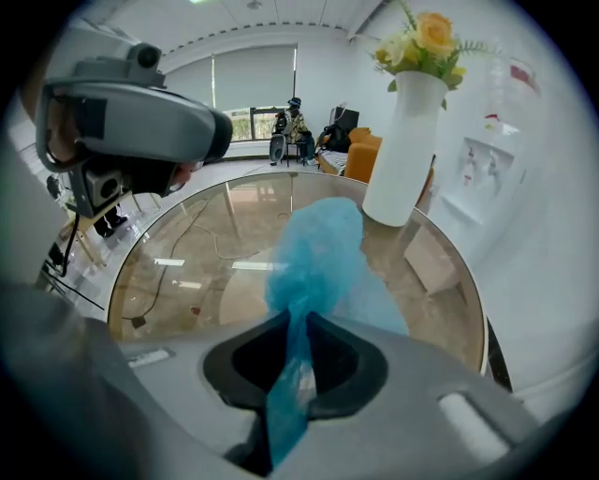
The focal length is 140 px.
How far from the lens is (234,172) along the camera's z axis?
226.8 cm

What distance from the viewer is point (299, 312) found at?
9.9 cm

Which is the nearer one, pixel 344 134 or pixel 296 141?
pixel 344 134

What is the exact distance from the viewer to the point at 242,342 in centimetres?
5.5

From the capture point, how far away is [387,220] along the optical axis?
224mm

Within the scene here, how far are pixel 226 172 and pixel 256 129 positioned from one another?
1.221 metres

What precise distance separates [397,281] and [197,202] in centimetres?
41.7

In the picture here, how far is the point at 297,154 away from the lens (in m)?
2.603

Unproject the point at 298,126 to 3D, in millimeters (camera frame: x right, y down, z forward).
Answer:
(-41, -1919, 1984)

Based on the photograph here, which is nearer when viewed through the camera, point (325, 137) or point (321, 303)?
point (321, 303)

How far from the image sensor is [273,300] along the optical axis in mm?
105

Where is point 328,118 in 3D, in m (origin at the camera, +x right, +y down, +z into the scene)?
(0.553, -2.457, 2.293)

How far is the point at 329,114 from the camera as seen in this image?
2.239 meters

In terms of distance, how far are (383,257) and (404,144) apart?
6.61 inches

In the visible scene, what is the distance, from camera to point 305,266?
105mm

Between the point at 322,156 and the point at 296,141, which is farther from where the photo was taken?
the point at 296,141

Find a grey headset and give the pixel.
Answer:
(130, 102)

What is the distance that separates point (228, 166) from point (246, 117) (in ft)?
3.742
